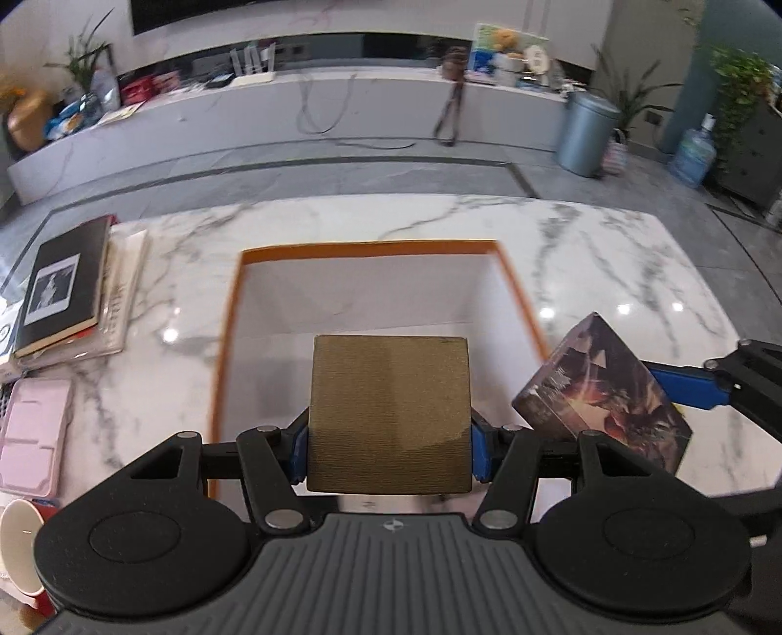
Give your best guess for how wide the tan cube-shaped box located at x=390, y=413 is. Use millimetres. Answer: around 54 mm
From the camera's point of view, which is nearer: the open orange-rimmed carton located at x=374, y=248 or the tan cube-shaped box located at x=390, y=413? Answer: the tan cube-shaped box
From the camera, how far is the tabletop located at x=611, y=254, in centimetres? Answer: around 48.1 cm
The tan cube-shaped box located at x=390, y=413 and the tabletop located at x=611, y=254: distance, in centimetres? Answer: around 51.5 cm
